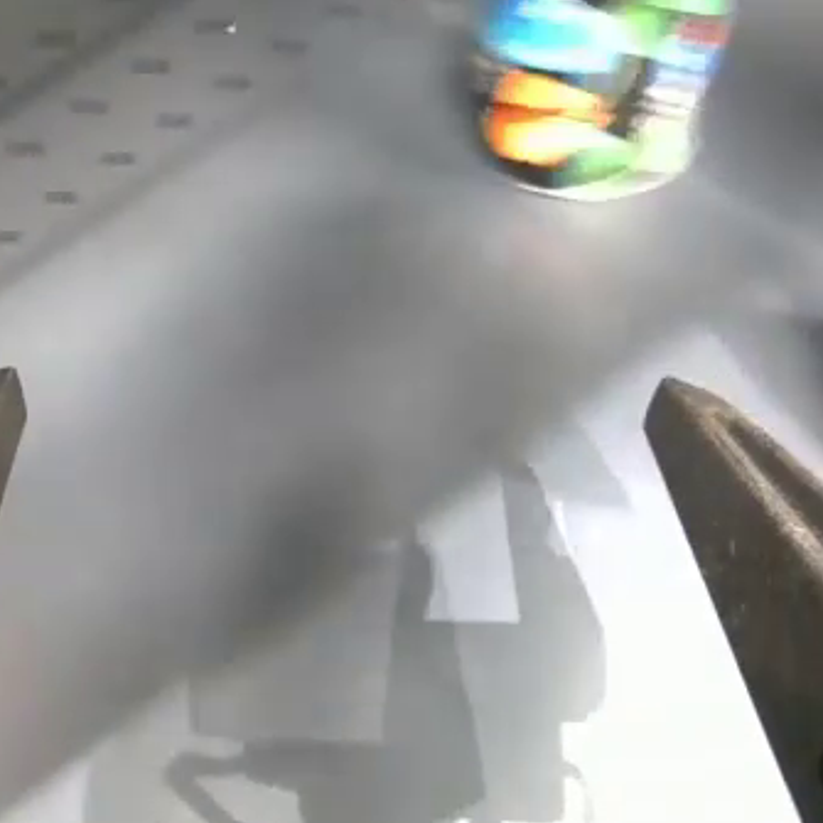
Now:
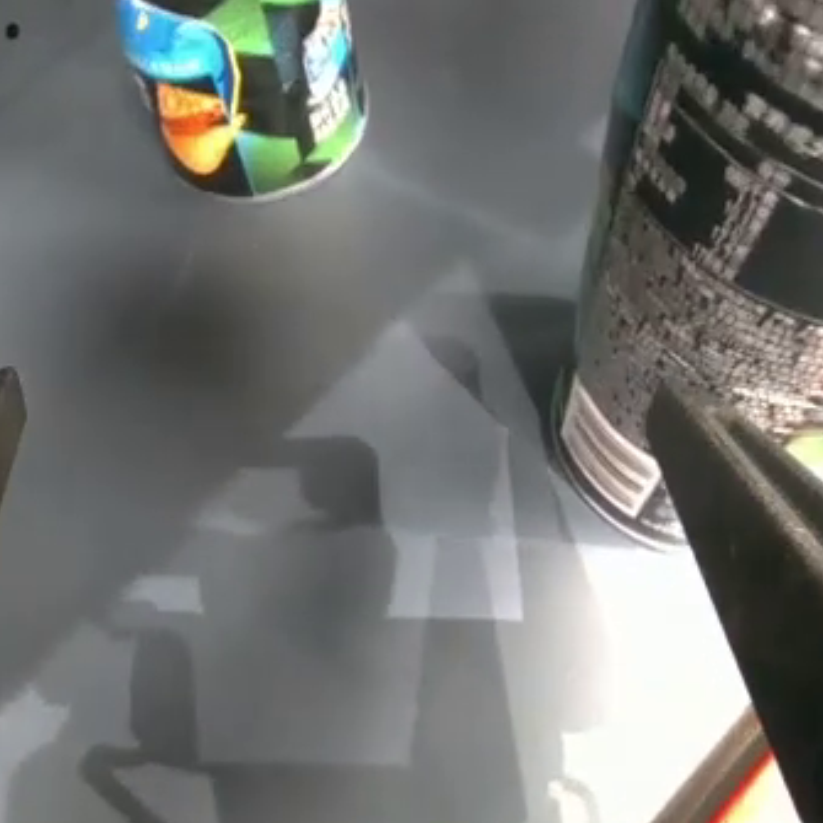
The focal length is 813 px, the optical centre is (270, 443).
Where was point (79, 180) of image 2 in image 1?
[387, 152]
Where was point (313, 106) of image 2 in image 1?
[657, 114]
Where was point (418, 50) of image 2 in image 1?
[744, 72]
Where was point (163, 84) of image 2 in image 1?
[516, 71]
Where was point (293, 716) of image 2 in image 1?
[568, 678]
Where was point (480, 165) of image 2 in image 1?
[801, 191]
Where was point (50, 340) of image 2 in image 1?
[348, 295]
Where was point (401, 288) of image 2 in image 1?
[709, 297]
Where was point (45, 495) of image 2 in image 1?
[334, 435]
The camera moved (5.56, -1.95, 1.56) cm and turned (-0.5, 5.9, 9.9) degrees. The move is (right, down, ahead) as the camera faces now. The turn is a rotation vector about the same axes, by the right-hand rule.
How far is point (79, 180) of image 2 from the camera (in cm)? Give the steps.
Match in image 1: (387, 152)
Lens distortion: small
Without the rotation = (387, 152) rotated by (0.5, -5.9, -9.9) degrees = (251, 137)
Parallax in x = 251 - 79 = 172 px
Pixels from centre = 251 - 270 = -19 px
Depth = (focal length * move right - pixels from centre * move ahead) / parallax = (813 * 5.56 - (-19) * 1.56) / 172 = (4520.28 - (-29.64)) / 172 = 4549.92 / 172 = 26.5 cm
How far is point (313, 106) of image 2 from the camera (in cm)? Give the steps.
Match in image 1: (657, 114)
Lens distortion: small
Without the rotation = (657, 114) rotated by (0.5, -5.9, -9.9) degrees = (501, 66)
Parallax in x = 501 - 313 = 188 px
Pixels from centre = 501 - 270 = 231 px
Depth = (focal length * move right - pixels from centre * move ahead) / parallax = (813 * 5.56 - 231 * 1.56) / 188 = (4520.28 - 360.36) / 188 = 4159.92 / 188 = 22.1 cm
